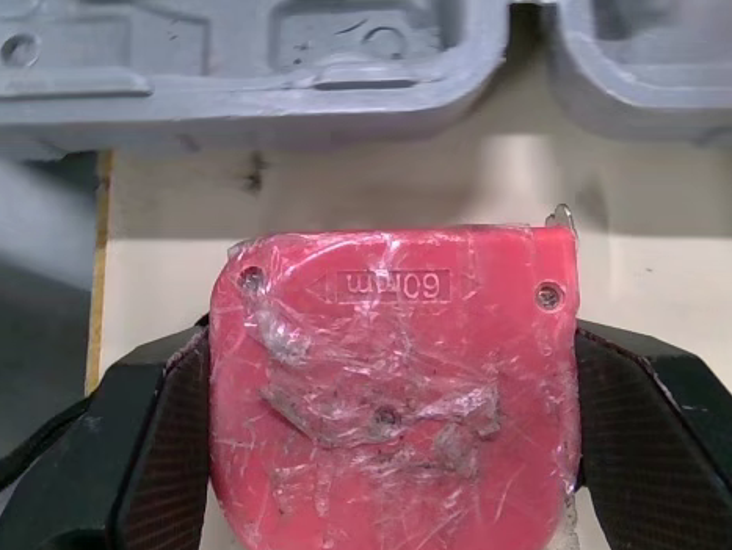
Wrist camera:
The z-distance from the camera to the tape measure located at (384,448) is 8.8 cm.
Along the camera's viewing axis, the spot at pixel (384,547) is 8.7 cm out.
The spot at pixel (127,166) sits 11.1 cm from the camera.
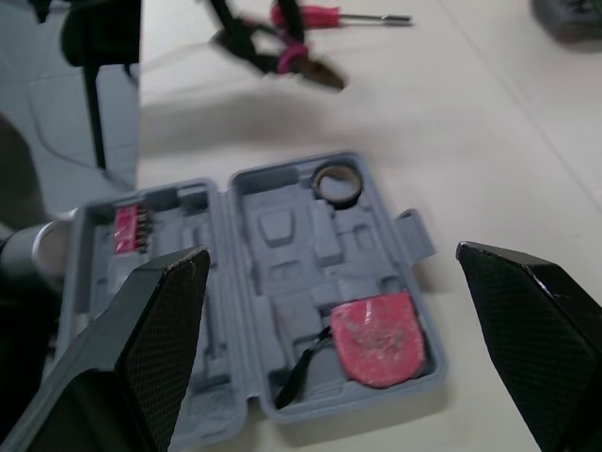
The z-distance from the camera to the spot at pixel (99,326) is 6.2 cm.
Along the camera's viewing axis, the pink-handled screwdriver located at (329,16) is 45.1 cm out.
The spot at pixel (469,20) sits 46.3 cm from the camera.
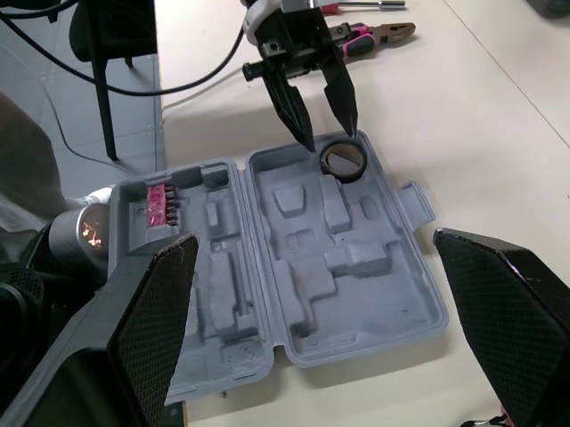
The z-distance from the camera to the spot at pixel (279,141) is 36.5 cm.
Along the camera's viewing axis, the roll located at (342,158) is 33.7 cm out.
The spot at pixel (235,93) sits 40.6 cm from the camera.
